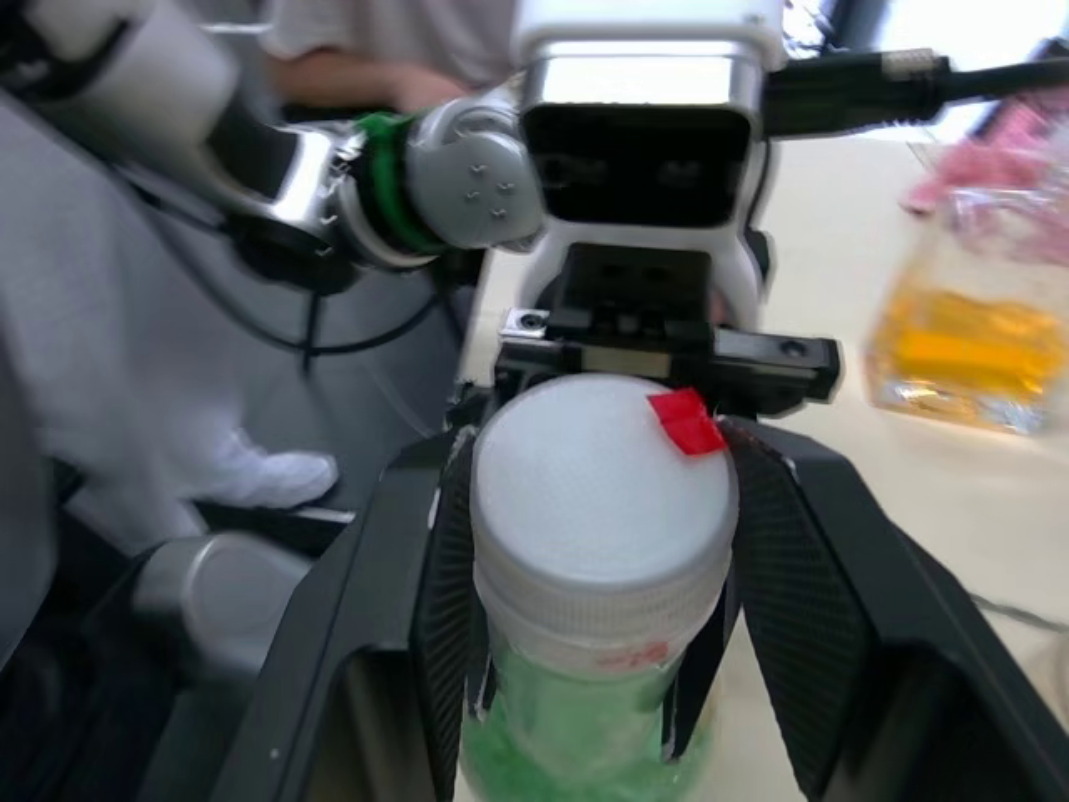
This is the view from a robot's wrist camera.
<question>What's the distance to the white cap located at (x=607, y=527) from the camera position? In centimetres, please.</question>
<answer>8.5</answer>
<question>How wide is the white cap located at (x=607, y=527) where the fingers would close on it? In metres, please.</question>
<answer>0.034</answer>
